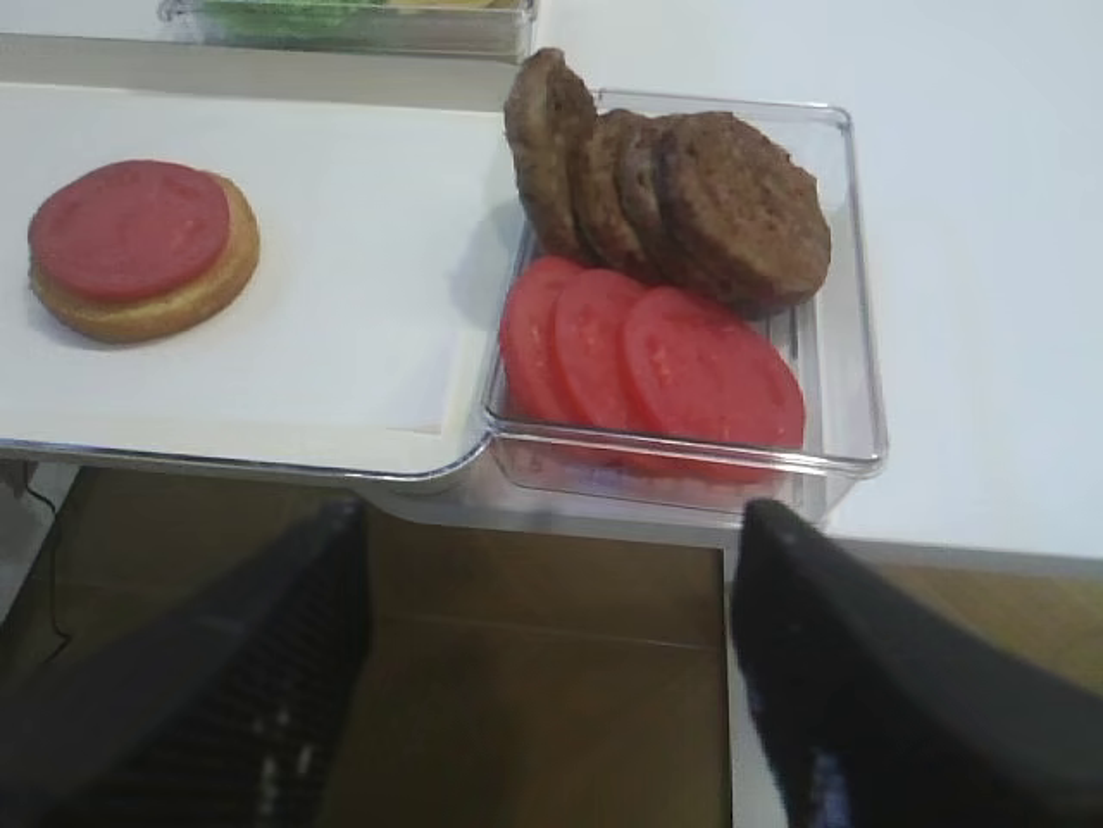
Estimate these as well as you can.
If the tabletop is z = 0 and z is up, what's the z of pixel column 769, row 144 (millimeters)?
45
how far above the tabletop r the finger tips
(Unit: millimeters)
163
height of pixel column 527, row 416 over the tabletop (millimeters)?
43
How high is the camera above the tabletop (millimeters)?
277
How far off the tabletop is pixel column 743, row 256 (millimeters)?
49
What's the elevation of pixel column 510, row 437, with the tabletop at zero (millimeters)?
43
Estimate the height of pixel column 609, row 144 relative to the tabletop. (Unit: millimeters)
56
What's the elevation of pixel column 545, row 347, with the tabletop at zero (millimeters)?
48
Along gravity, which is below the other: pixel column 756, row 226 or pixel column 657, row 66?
pixel column 657, row 66
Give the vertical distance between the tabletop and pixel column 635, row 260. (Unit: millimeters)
39
